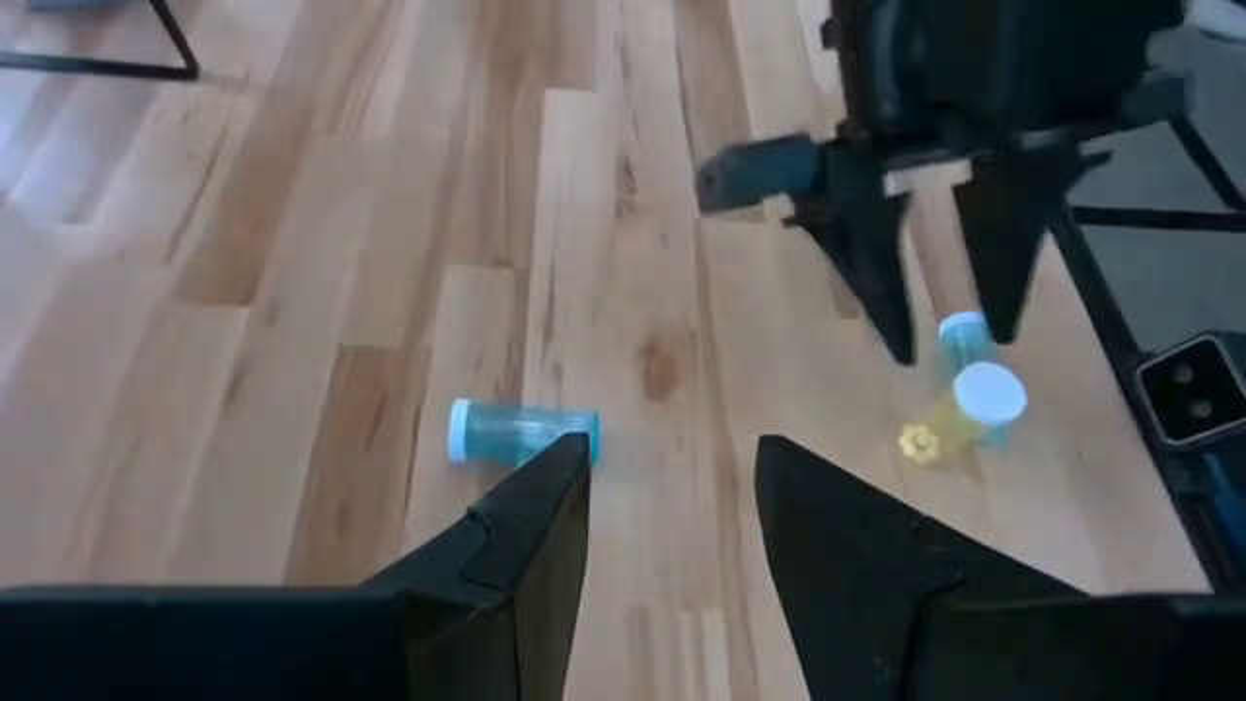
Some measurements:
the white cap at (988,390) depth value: 25.2 centimeters
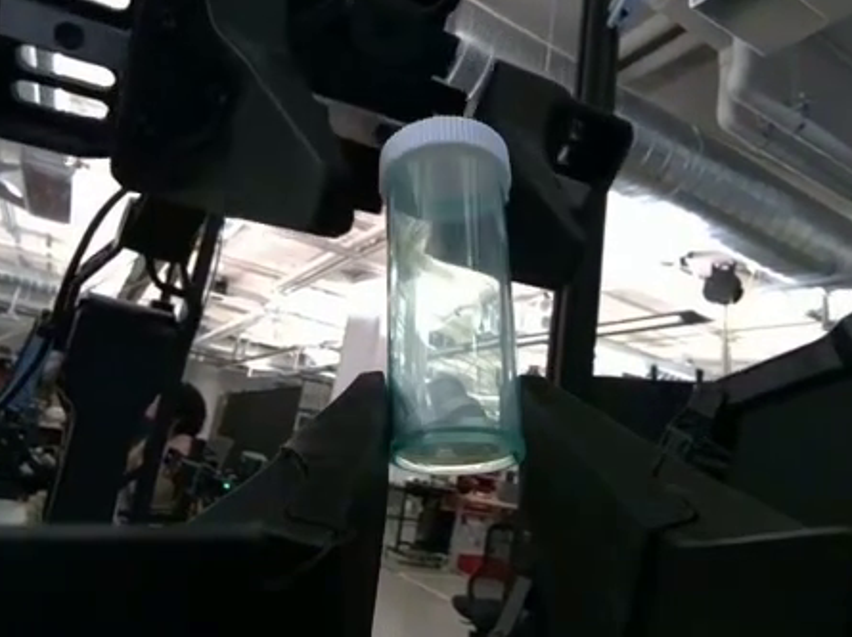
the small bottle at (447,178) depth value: 11.1 centimeters
